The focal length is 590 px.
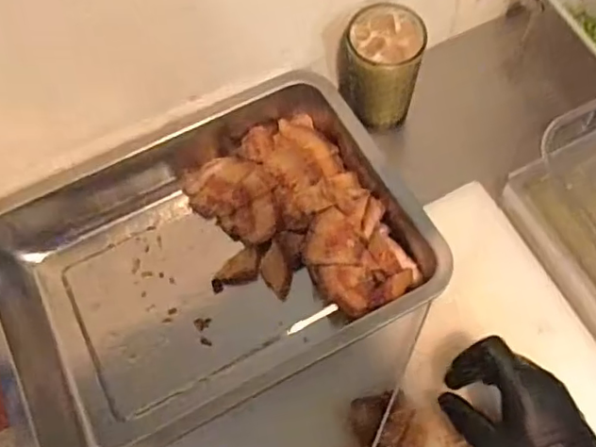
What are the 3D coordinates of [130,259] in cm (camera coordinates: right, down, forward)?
(-17.1, 3.9, 62.6)

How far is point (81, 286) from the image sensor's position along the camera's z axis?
0.607 metres

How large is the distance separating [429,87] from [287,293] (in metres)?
0.322

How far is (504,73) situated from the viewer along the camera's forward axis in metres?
0.746

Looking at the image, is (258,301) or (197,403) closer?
(197,403)

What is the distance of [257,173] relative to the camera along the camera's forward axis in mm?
616

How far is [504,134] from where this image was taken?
766 mm

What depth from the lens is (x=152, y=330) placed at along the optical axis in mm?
583

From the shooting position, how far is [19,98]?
0.584 meters

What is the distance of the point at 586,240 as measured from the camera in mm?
582

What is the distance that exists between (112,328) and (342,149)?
0.294 meters

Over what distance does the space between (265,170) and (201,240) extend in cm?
10.1

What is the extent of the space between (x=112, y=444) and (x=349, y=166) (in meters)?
0.348

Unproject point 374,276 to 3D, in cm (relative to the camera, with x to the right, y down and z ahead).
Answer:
(7.4, 5.1, 55.8)

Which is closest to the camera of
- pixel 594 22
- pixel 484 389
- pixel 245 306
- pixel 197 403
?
pixel 484 389

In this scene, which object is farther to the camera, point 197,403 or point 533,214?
point 533,214

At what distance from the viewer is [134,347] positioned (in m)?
0.575

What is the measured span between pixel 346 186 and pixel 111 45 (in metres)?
0.260

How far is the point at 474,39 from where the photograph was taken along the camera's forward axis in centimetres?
72.5

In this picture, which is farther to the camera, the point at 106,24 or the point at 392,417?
the point at 106,24

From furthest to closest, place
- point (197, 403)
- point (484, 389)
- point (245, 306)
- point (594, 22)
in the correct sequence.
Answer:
point (594, 22) → point (245, 306) → point (197, 403) → point (484, 389)

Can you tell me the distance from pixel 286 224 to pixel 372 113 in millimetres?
152

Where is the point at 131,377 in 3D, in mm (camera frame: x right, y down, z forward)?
(-154, 145, 557)
